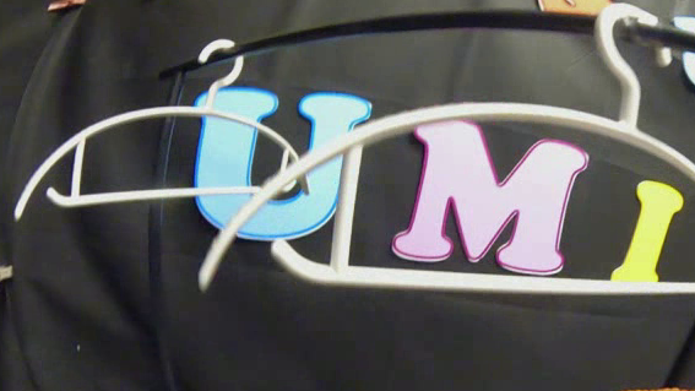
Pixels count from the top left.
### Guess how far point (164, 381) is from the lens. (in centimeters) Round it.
Approximately 76cm

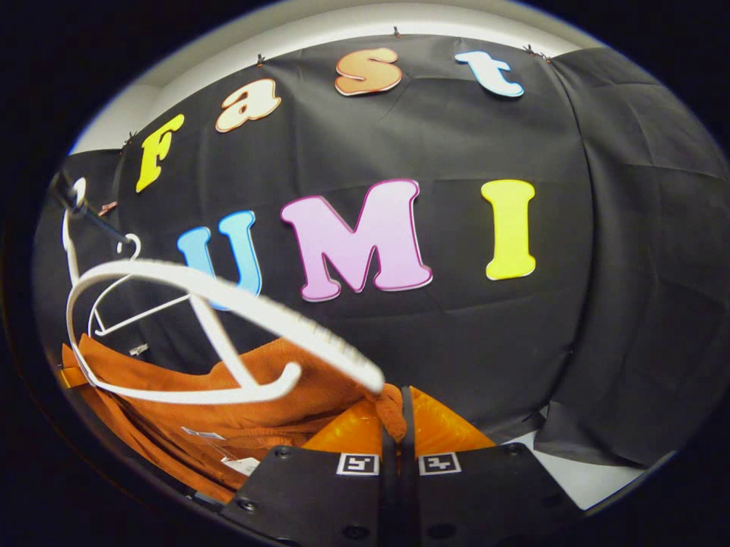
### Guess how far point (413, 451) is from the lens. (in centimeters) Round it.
Approximately 7cm

